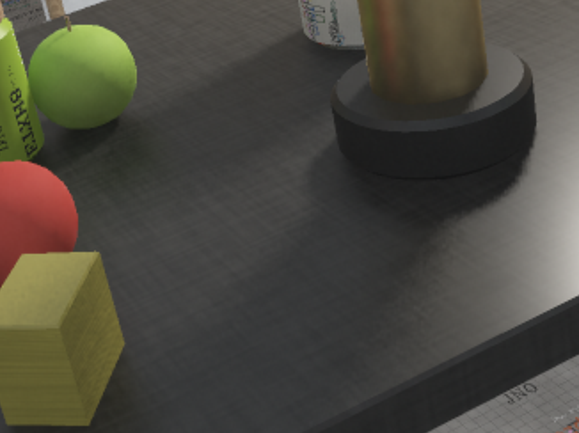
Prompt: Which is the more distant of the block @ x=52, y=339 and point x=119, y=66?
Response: point x=119, y=66

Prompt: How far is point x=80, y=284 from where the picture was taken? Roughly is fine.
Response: 492 mm

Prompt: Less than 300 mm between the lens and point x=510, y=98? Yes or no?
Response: no

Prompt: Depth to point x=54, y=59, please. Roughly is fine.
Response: 705 mm

